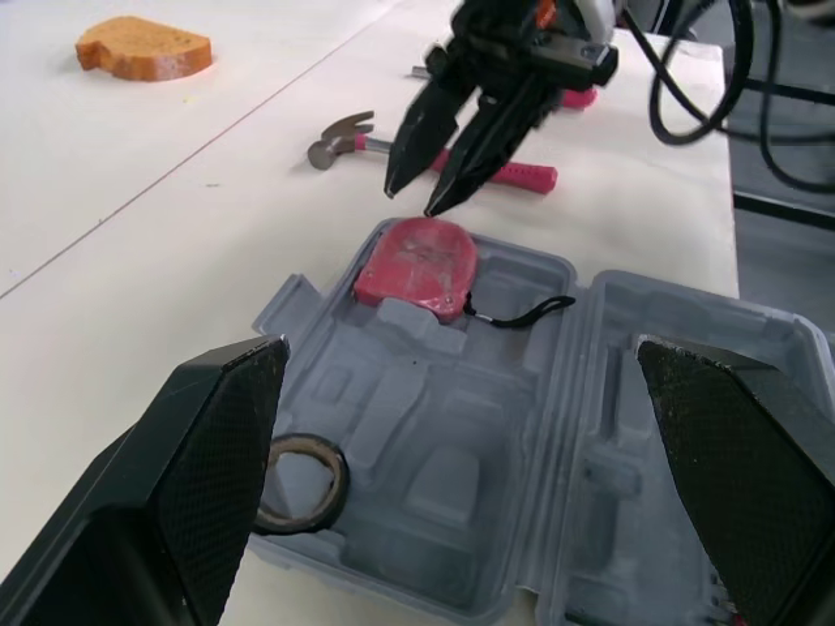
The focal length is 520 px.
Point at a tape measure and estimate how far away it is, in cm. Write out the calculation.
Position in the image: (418, 268)
Endpoints: (371, 254), (474, 277)
Apparent span = √((474 − 371)² + (277 − 254)²) = 106 px
Real span ≈ 5.9 cm
Depth = focal length × real span / apparent span = 520 × 5.9 / 106 = 28.9 cm
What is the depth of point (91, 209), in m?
0.336
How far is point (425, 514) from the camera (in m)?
0.200
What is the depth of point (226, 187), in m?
0.360
